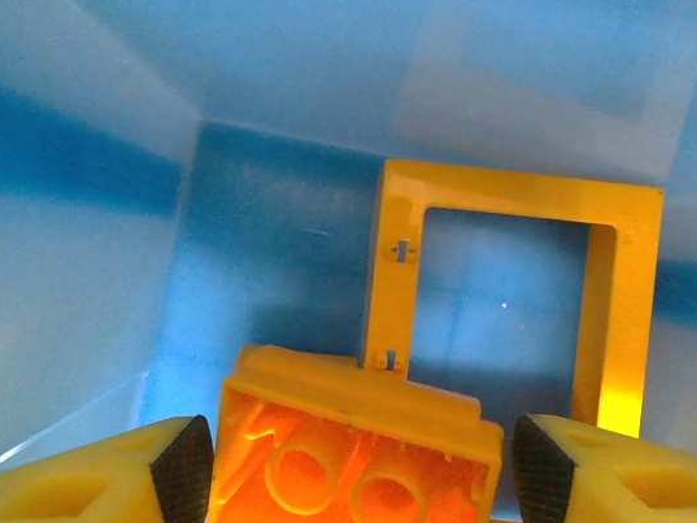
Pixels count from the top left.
| the blue bin located at (62, 242) distance from viewpoint (millimeters) | 91 |
| range to pixel (579, 417) (millimeters) | 133 |
| 3D dist the orange brick located at (354, 469) to pixel (266, 147) (millimeters) | 87 |
| distance from camera to the orange brick located at (354, 469) (millimeters) | 102 |
| point-to-point distance the blue bin located at (62, 242)–pixel (184, 418) (millimeters) | 38 |
| depth reading for pixel (72, 144) (millimeters) | 86 |
| pixel (387, 344) range from camera (millimeters) | 115 |
| nearer of pixel (184, 418) and pixel (266, 147) | pixel (184, 418) |
